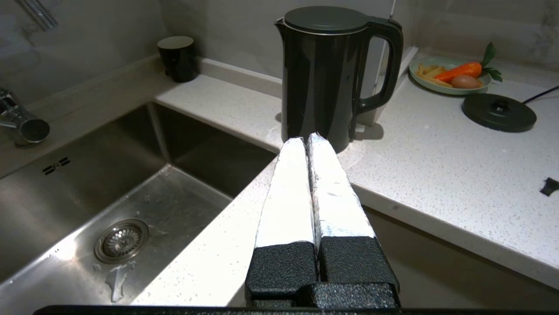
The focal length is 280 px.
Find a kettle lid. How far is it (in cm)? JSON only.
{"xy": [321, 20], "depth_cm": 41.7}
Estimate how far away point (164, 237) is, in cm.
65.5
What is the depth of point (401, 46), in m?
0.434
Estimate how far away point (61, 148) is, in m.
0.579
